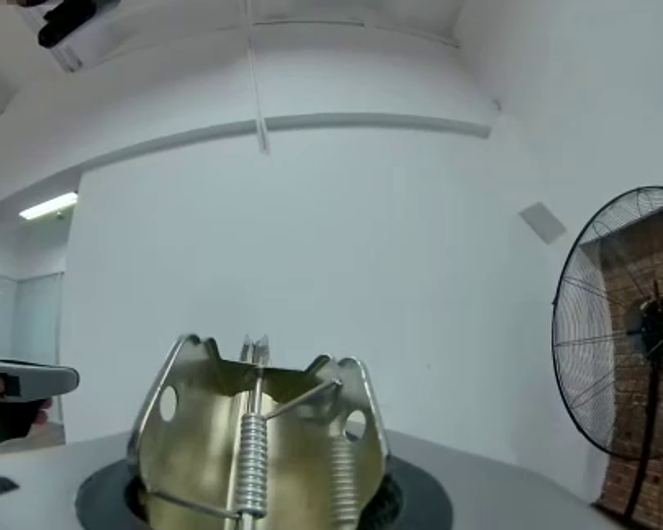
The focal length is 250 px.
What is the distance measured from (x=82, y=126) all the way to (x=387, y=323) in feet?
6.650

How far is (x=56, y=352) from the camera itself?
198.3cm

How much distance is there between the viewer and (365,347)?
0.890 m

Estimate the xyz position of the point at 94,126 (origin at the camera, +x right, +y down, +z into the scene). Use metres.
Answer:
(-1.332, -0.904, 0.956)

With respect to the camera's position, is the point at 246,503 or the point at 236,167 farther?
the point at 236,167

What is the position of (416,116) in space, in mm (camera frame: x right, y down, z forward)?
(464, -759, 1222)

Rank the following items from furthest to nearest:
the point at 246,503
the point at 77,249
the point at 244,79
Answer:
the point at 244,79
the point at 77,249
the point at 246,503

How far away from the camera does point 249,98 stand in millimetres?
1119

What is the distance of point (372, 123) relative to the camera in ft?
4.012

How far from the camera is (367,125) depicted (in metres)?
1.220

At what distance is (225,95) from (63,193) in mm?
1207

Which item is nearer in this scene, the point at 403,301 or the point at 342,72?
the point at 403,301

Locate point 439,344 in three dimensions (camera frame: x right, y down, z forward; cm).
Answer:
(43.2, 29.7, 94.2)

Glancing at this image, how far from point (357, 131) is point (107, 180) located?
4.313 feet

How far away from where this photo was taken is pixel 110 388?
0.659 meters

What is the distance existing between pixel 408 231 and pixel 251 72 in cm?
121.5

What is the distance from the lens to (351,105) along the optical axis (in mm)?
1173

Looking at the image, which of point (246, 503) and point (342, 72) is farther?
point (342, 72)

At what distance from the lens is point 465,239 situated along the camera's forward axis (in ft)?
3.632

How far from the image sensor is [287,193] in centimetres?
103.3

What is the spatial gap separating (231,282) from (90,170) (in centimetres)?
111.3

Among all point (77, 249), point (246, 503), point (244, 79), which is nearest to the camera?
point (246, 503)

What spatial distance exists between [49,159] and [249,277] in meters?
1.551
